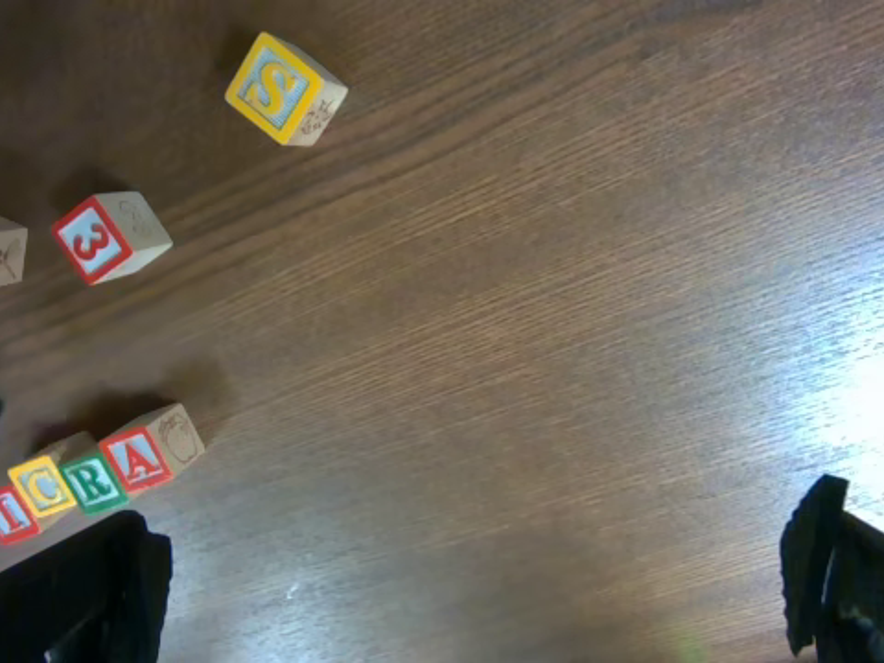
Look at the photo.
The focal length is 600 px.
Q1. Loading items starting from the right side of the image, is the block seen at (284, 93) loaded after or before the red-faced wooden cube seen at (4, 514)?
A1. before

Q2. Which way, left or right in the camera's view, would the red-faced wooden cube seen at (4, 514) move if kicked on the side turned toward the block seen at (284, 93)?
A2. left

